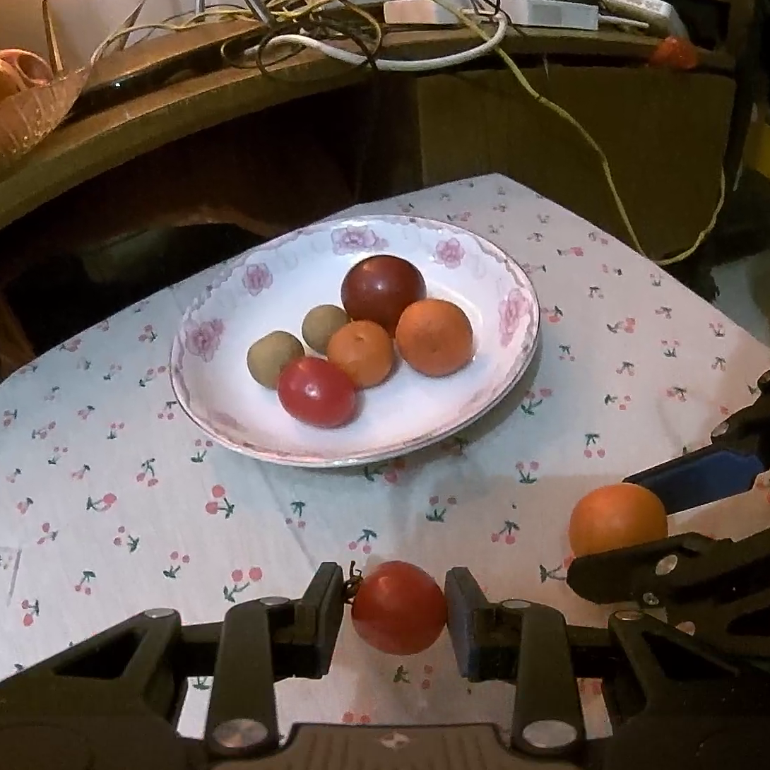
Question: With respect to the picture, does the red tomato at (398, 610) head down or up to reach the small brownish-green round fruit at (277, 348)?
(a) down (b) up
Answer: (b)

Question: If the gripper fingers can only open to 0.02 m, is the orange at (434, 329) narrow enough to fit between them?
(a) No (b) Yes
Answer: (a)

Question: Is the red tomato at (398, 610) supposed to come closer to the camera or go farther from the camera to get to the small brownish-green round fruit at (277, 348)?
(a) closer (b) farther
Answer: (b)

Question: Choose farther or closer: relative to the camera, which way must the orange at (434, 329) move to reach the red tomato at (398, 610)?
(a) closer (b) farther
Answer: (a)

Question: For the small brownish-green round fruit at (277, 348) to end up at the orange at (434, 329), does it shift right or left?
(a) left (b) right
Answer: (b)

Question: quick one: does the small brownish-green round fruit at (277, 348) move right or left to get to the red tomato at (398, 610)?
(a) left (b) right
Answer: (b)

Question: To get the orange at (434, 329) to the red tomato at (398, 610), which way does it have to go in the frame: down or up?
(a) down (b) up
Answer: (a)

